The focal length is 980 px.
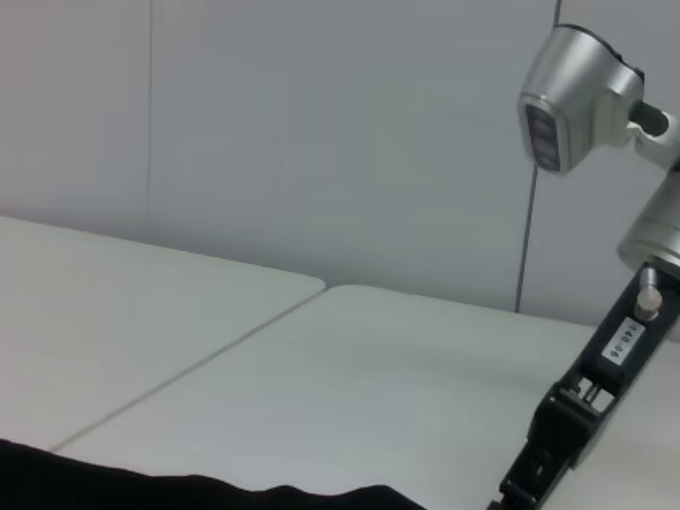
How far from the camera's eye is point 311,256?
956mm

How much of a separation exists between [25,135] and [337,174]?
34.7 centimetres

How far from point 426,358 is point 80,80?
1.583ft

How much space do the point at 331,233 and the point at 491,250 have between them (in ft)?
0.503

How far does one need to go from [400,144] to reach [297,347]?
0.247 metres

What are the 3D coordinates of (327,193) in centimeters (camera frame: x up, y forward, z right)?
(5.8, 93.5, -1.2)

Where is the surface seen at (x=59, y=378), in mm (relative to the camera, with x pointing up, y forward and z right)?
(-81, 644, -185)

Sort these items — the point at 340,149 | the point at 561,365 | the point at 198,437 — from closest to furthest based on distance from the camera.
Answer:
the point at 198,437
the point at 561,365
the point at 340,149

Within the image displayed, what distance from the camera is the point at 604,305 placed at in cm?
87.1

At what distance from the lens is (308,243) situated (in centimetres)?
95.3

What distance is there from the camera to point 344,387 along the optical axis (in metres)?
0.672

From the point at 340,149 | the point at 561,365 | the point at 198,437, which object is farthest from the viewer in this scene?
the point at 340,149

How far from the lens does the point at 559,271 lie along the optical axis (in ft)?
2.880

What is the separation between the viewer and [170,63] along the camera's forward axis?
3.133ft

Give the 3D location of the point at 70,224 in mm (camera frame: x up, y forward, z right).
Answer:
(33, 1037, -286)

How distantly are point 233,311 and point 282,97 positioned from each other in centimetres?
22.8

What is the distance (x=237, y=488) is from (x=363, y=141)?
480 millimetres

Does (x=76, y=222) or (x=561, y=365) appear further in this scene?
(x=76, y=222)

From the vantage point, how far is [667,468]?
23.26 inches

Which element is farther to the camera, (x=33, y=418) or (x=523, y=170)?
(x=523, y=170)

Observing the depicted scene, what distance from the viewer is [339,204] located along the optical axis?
0.934 m

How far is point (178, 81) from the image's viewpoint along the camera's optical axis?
0.957 m
